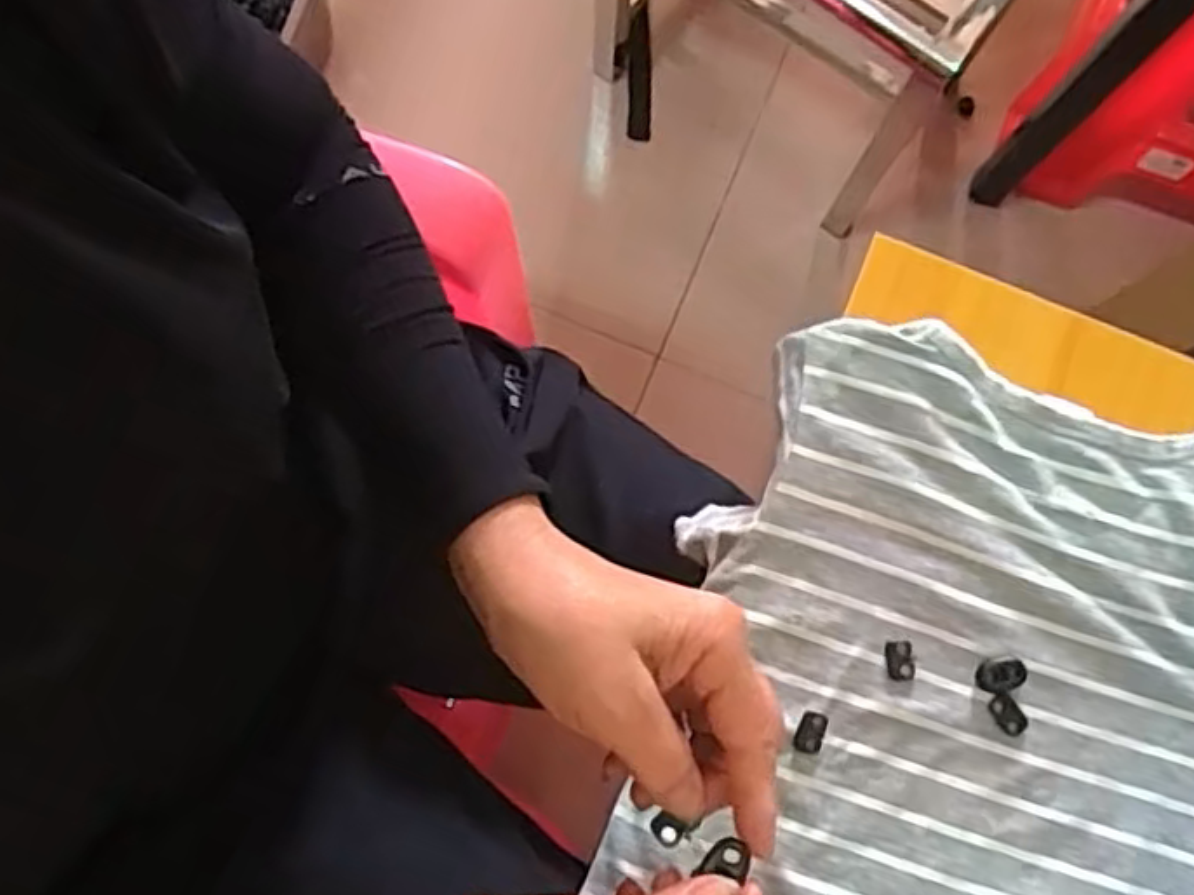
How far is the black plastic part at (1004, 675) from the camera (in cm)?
46.0
